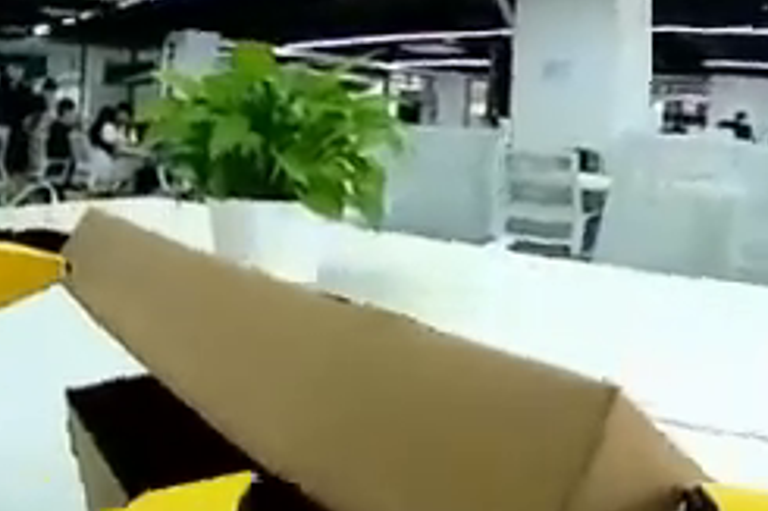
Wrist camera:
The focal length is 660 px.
Rotate the picture 90 degrees anticlockwise: which edge, bottom or top, is the green plant now closer to?
bottom
Is the green plant neither right of the centre nor in the exact middle of the photo?
yes
